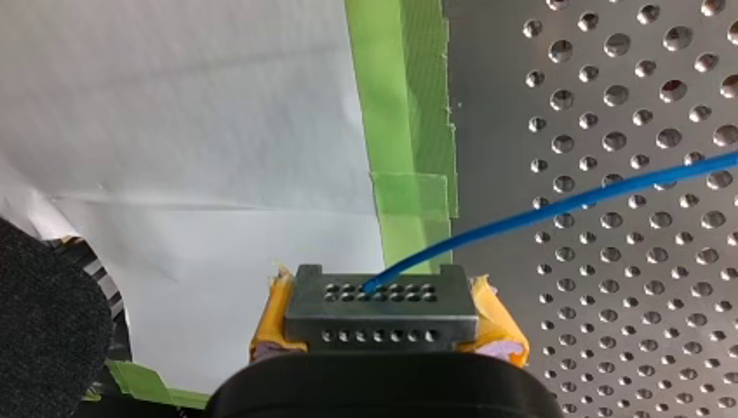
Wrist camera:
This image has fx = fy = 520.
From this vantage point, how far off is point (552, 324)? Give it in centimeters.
29.1 cm
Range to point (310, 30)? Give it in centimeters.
23.4 cm
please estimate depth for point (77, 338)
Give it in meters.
0.418 m
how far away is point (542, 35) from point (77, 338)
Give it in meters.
0.403 m
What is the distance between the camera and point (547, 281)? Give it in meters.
0.274 m
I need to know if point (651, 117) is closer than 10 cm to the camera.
nope
